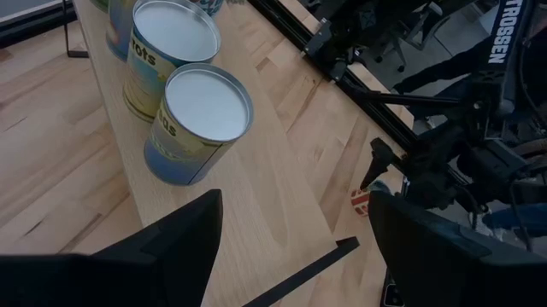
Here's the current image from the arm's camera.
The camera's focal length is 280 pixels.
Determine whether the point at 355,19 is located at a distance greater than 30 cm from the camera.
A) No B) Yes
B)
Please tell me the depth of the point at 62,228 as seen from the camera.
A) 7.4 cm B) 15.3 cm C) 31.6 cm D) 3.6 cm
C)
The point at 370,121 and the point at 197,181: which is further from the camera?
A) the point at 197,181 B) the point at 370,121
B)
